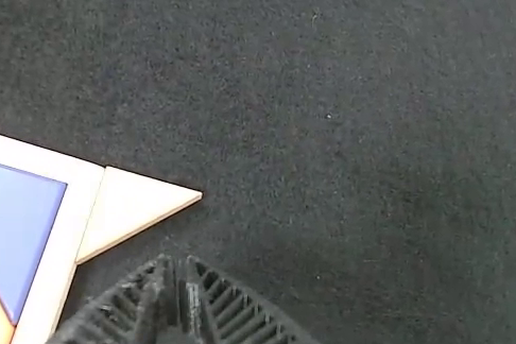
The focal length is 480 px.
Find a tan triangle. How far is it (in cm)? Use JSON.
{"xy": [133, 201], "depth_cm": 16.8}
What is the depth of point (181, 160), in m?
0.18
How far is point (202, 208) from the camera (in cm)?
17.9
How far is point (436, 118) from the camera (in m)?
0.21
